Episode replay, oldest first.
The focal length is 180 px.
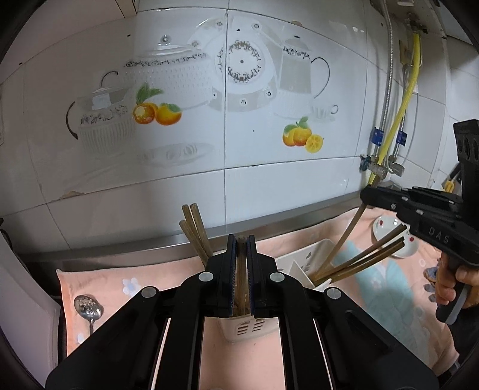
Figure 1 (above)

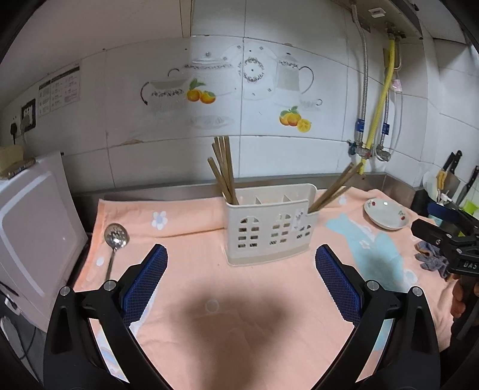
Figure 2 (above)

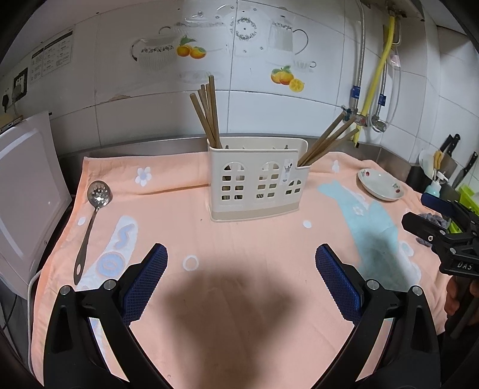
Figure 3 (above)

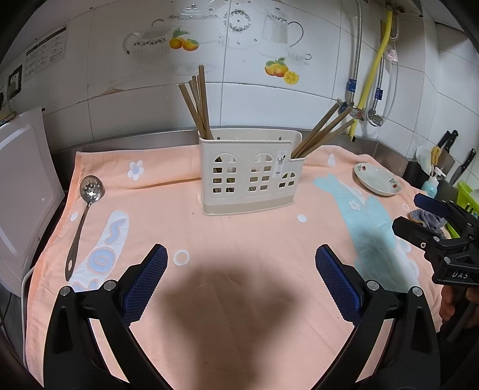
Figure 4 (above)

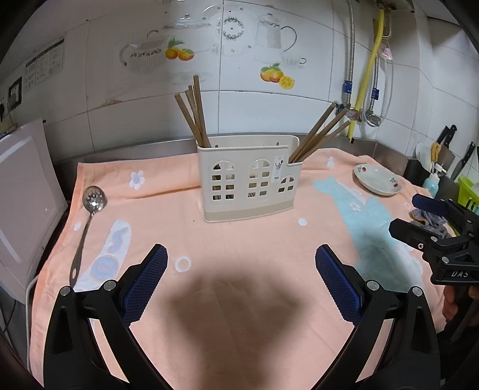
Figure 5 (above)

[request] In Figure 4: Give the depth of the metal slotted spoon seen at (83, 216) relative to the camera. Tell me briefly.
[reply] That's 28.3 centimeters.
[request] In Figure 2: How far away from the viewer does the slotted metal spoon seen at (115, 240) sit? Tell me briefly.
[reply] Roughly 35.8 centimeters.
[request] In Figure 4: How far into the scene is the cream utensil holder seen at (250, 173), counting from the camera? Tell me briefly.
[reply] Roughly 30.5 centimeters.
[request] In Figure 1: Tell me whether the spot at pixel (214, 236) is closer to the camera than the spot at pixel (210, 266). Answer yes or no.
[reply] no
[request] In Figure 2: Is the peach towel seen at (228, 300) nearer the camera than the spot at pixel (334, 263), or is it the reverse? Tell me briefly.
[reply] the spot at pixel (334, 263)
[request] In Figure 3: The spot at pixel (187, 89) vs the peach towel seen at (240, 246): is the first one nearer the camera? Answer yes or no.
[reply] no
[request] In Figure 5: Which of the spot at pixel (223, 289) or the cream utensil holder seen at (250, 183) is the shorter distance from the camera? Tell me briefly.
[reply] The spot at pixel (223, 289).
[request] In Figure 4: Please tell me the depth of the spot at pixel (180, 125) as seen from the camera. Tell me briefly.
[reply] The depth is 39.6 centimeters.
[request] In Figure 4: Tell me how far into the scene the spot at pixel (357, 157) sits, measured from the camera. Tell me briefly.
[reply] The depth is 54.9 centimeters.
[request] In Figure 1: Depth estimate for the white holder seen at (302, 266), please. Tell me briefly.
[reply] The white holder seen at (302, 266) sits about 27.0 centimeters away.
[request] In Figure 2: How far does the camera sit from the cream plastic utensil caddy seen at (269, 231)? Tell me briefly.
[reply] The camera is 33.0 centimeters from the cream plastic utensil caddy seen at (269, 231).
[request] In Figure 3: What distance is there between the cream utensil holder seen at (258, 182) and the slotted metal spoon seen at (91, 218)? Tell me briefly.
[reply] Just about 36.1 centimeters.
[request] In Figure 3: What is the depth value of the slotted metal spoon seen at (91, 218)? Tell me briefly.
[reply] It's roughly 30.1 centimeters from the lens.
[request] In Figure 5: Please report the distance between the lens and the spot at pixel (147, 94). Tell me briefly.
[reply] About 33.1 centimeters.
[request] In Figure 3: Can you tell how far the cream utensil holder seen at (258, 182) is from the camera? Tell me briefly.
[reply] It's about 31.5 centimeters away.
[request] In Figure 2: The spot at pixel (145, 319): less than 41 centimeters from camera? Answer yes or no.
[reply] yes
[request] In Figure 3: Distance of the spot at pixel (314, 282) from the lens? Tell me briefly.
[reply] Looks like 24.3 centimeters.
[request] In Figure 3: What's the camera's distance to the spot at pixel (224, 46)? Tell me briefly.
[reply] It's 31.4 centimeters away.
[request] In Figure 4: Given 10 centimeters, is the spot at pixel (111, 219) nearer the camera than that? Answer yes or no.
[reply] no
